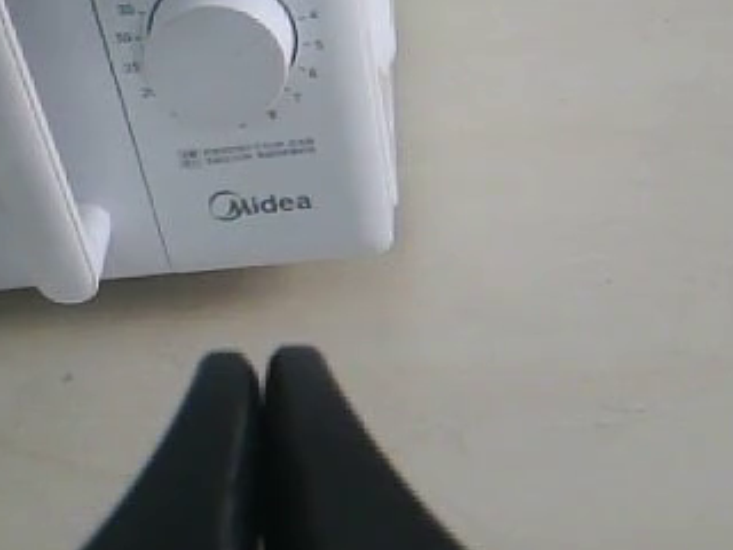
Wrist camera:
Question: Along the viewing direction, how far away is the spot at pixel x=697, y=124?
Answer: 464 millimetres.

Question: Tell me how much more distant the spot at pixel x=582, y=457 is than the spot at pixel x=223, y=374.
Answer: 235 millimetres.

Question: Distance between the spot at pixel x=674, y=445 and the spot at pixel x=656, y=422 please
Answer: 10 millimetres.

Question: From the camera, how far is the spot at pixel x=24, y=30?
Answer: 342 millimetres.

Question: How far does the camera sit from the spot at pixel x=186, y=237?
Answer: 390 millimetres.

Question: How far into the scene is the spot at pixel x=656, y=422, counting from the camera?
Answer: 353 millimetres.

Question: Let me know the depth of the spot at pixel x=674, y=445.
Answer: 346 millimetres.

